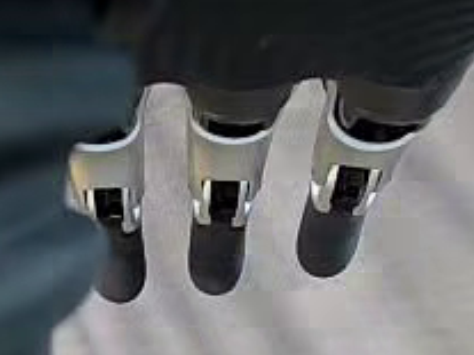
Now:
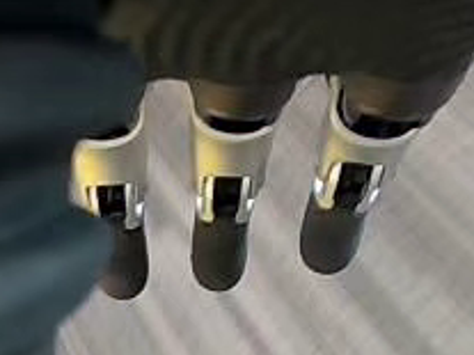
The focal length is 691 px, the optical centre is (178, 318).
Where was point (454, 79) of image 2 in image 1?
on the gripper
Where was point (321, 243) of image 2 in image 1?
on the gripper
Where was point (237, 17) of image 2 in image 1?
on the gripper
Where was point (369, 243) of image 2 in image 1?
hidden
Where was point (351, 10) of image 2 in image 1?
on the gripper
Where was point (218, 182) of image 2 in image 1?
on the gripper
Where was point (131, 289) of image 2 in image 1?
on the gripper
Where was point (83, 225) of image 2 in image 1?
on the gripper
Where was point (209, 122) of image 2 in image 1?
on the gripper
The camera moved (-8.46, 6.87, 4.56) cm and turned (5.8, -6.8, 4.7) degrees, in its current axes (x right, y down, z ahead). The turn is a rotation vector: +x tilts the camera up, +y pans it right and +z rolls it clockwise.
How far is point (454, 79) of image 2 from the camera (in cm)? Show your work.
In image 1: it moves with the camera, so can't triangulate
Depth ≈ 9.8 cm
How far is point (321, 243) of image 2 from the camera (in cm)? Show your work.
In image 1: it moves with the camera, so can't triangulate
Depth ≈ 16.9 cm
